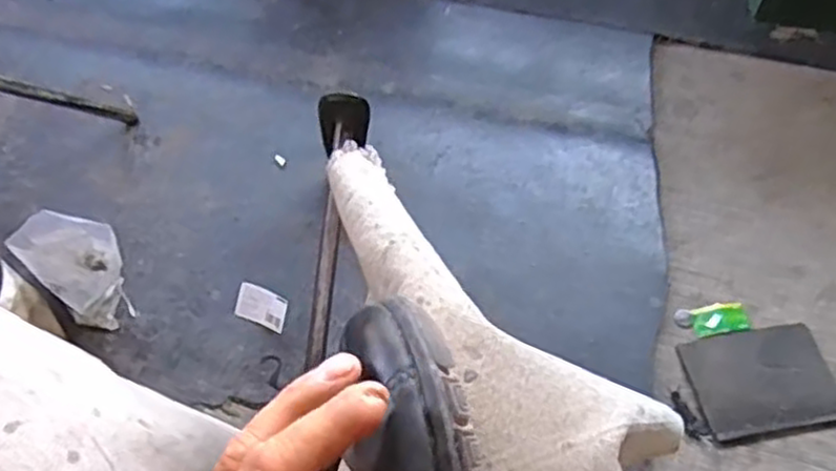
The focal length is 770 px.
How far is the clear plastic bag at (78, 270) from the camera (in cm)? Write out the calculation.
Edges: (35, 213), (133, 317)
True size ≈ 14.8 cm
Apparent size = √((133 - 35)² + (317 - 213)²) = 143 px
Distance = focal length × true size / apparent size = 770 × 14.8 / 143 = 79.7 cm
